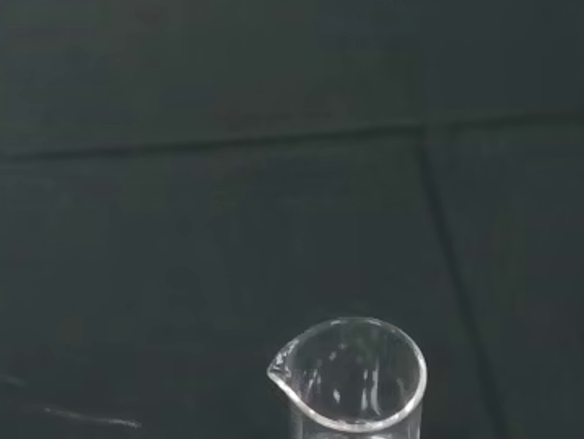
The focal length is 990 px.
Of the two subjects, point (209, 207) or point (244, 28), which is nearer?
point (209, 207)

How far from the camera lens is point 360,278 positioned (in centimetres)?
64.7

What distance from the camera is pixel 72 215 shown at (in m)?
0.705

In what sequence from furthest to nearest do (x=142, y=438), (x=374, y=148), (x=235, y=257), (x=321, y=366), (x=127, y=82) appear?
(x=127, y=82), (x=374, y=148), (x=235, y=257), (x=142, y=438), (x=321, y=366)

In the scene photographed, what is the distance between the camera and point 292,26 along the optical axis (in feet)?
2.895

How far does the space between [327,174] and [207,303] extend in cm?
14.9

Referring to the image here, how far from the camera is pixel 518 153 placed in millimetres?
736

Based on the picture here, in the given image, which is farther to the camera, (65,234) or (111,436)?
(65,234)

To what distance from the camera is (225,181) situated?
0.726 metres

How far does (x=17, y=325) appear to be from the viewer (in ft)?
2.067

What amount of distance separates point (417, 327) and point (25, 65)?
0.433 meters

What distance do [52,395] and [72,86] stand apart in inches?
12.59

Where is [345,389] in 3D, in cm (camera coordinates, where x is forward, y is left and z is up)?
(51.4, -2.8, -8.8)

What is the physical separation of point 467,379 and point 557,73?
1.096ft

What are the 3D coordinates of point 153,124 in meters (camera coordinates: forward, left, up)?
(0.781, 0.108, 0.075)

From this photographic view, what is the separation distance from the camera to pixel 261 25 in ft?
2.908

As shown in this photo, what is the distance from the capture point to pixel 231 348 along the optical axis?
1.995 feet

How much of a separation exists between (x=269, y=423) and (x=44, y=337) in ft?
0.510

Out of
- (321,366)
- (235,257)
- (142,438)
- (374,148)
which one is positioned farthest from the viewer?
(374,148)

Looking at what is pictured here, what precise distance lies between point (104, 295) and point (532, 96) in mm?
375

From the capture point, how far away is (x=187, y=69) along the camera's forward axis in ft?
2.748

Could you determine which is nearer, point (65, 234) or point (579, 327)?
point (579, 327)

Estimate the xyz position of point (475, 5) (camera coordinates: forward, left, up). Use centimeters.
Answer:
(89.7, -16.8, 19.6)
